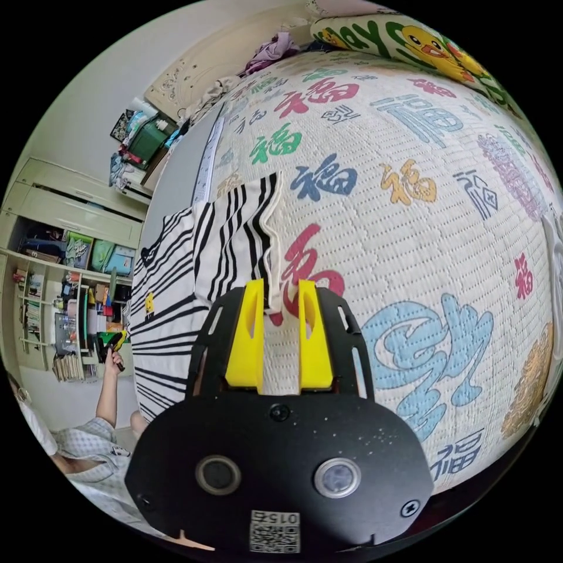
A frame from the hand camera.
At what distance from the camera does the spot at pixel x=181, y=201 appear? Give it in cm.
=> About 36.4 cm.
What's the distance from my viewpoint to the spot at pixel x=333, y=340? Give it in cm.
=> About 7.5 cm.
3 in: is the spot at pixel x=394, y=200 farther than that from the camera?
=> Yes.
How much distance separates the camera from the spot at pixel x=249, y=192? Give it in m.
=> About 0.233 m.
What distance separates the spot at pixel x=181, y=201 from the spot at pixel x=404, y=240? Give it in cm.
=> About 49.1 cm.
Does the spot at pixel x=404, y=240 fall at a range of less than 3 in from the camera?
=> No.
